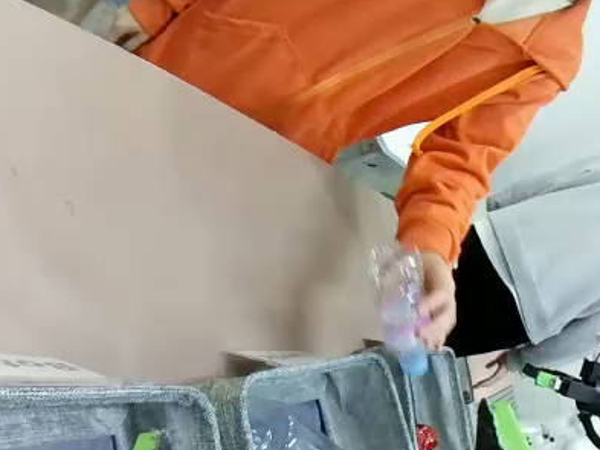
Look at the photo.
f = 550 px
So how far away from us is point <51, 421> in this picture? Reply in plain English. Point <51, 421> appears at a camera distance of 34.0 cm.
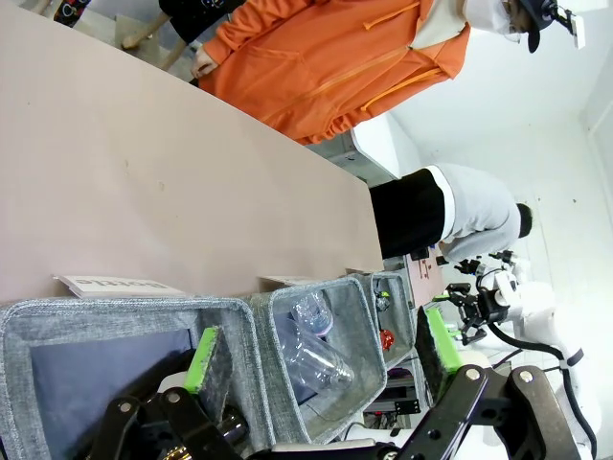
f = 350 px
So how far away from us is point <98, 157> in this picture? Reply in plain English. Point <98, 157> appears at a camera distance of 33.8 cm.
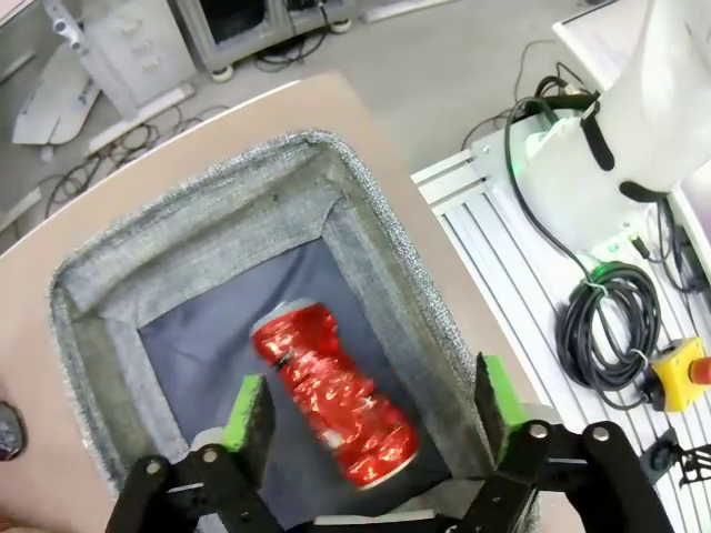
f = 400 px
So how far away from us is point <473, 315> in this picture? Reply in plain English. Point <473, 315> appears at a camera distance of 29.3 cm.
